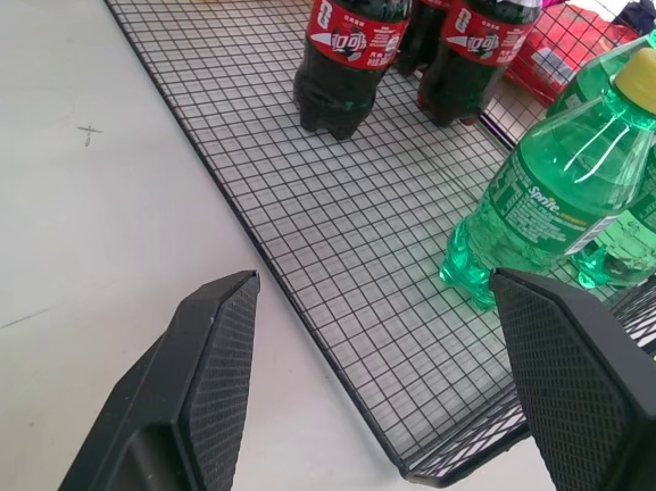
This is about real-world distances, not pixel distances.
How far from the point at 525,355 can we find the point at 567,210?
152 mm

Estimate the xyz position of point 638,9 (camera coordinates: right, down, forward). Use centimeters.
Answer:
(36.2, -27.5, 51.8)

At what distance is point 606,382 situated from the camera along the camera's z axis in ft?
0.203

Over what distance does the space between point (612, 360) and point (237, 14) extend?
1.491ft

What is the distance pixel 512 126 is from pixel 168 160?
1.041ft

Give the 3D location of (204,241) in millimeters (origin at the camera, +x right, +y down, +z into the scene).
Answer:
(-75, -2, 273)

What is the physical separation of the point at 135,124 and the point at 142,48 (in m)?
0.091

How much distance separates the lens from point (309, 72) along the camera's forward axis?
30.5 centimetres

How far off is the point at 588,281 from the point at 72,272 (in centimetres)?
33.8

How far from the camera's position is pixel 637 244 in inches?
11.11

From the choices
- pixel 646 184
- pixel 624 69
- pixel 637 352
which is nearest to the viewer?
pixel 637 352

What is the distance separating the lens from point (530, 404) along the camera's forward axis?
84mm

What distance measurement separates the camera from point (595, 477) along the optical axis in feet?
0.209

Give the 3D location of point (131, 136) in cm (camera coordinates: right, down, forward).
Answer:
(-13.3, -7.3, 30.5)

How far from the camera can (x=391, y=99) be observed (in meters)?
0.416

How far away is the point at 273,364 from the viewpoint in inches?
9.47

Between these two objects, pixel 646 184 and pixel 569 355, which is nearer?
pixel 569 355

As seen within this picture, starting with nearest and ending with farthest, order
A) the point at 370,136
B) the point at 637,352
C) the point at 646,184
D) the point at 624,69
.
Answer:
the point at 637,352, the point at 624,69, the point at 646,184, the point at 370,136

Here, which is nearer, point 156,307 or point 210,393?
point 210,393

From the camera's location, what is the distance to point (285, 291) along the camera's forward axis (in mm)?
267

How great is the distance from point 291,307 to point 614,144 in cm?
18.3

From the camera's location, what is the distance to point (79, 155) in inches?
11.19

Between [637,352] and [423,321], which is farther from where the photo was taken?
[423,321]
